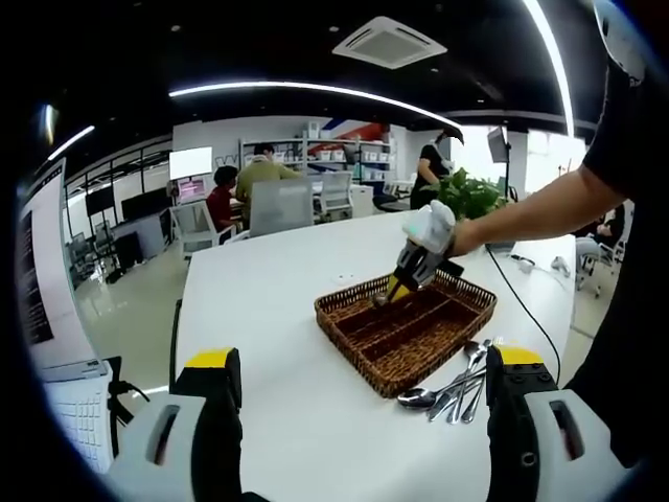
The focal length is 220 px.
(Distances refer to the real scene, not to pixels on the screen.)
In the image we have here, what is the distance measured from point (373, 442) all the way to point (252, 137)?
17.141 feet

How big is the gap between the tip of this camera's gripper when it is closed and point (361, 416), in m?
0.22

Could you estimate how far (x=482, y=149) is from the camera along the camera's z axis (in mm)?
4417

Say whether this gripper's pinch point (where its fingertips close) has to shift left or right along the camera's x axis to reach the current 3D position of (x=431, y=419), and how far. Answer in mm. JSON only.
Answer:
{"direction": "right", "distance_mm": 112}

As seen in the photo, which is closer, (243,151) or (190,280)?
(190,280)

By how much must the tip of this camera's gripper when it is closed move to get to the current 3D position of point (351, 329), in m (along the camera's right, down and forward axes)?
(-0.004, 0.097, 0.292)

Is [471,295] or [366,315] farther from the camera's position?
[471,295]

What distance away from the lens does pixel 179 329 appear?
0.37 meters

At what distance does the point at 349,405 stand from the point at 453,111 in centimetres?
604.9

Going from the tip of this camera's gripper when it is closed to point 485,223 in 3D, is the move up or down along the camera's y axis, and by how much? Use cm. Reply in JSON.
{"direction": "up", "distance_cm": 10.7}

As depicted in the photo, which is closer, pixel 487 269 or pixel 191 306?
pixel 191 306

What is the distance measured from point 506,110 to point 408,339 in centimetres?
549.2

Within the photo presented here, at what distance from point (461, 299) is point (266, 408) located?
493 millimetres

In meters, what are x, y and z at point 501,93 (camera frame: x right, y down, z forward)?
(2.718, -3.013, 2.528)

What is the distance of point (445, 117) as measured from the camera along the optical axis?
4.61 meters

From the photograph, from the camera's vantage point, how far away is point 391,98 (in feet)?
12.98

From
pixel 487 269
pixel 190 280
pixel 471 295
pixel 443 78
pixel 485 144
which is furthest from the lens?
pixel 485 144

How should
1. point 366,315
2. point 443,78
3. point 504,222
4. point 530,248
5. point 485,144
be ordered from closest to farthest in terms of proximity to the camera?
1. point 504,222
2. point 366,315
3. point 530,248
4. point 443,78
5. point 485,144

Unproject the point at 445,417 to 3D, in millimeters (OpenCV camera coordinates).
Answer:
(133, 238, 236)

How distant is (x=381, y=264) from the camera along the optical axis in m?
0.72

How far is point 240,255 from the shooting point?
31.04 inches

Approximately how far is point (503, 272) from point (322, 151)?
16.401 feet

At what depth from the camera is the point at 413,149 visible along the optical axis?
593.9 cm

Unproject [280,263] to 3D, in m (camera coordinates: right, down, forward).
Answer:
(-0.258, 0.026, 0.730)

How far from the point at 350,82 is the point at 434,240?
4273 millimetres

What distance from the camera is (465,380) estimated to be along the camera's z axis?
29.3 centimetres

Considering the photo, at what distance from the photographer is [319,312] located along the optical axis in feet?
1.37
